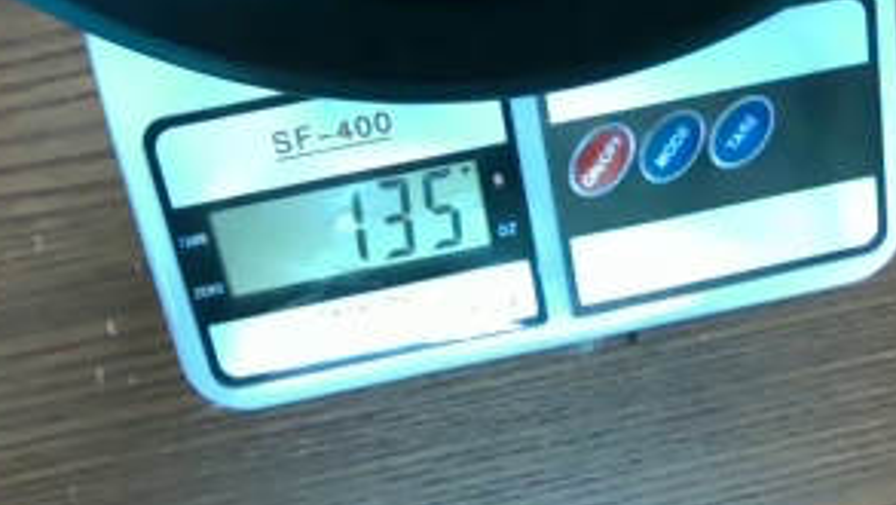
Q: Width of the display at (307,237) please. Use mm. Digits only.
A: 18
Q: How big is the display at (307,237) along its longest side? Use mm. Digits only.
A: 51
